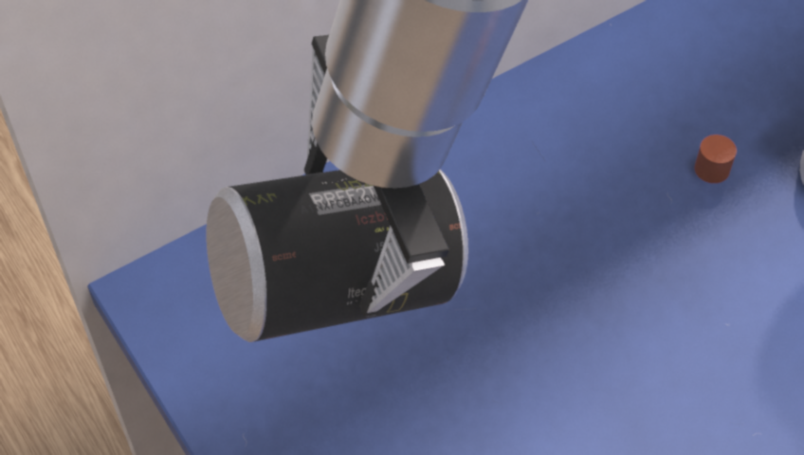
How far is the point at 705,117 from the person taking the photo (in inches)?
43.23

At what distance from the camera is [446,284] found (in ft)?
2.167

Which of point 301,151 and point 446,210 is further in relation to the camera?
point 301,151

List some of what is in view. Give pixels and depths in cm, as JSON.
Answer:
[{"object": "cylinder", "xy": [715, 158], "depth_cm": 104.1}]

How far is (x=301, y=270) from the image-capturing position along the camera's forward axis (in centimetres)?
62.0

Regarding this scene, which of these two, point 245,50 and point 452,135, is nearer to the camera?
point 452,135

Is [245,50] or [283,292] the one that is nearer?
[283,292]

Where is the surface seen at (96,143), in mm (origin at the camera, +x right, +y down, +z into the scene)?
(-202, -55, 904)

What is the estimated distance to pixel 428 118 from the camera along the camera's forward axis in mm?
539

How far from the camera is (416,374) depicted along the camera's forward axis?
966 mm

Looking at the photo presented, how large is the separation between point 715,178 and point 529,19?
0.632 feet

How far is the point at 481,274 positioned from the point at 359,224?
1.279 feet

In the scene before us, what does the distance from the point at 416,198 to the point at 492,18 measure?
111 millimetres

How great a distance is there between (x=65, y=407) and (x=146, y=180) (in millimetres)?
764

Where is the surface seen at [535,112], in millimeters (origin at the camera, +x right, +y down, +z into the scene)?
(107, -93, 1101)

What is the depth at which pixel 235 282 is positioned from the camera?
63.8 cm

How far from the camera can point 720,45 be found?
1.141m

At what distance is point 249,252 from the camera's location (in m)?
0.614
